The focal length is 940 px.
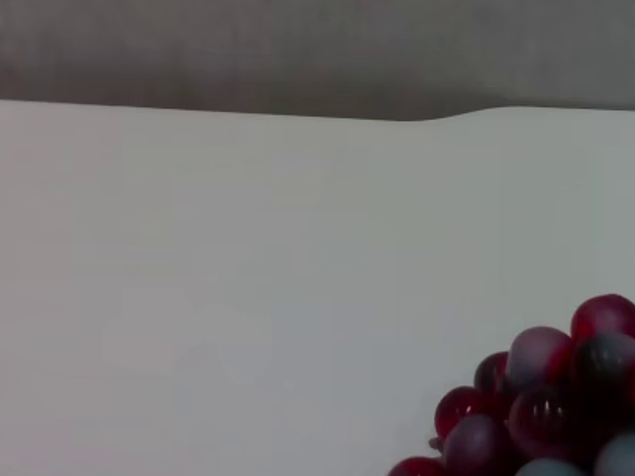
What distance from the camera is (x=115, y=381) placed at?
33.2cm

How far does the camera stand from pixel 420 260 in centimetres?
38.3

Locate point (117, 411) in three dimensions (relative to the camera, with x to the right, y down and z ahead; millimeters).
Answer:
(-66, 57, 319)

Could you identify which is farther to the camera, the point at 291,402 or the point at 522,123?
the point at 522,123

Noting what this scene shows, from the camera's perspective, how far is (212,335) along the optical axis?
35.0cm

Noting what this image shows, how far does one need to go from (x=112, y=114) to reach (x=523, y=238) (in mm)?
243

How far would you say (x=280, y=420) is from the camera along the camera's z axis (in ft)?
1.016

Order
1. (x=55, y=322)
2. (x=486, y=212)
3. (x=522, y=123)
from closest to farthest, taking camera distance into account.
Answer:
(x=55, y=322)
(x=486, y=212)
(x=522, y=123)

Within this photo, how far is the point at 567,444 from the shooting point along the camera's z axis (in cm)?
19.1

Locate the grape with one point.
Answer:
[576, 472]

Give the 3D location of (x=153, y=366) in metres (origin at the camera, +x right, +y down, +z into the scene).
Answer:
(-0.057, 0.045, 0.338)

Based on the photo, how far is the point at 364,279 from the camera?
1.226ft

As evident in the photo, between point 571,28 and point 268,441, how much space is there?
276 mm

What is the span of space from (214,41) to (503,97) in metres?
0.161

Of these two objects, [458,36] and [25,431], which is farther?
[458,36]

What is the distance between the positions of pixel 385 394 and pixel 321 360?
0.029 metres

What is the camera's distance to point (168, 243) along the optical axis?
0.405 meters

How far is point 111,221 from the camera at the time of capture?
0.422 meters
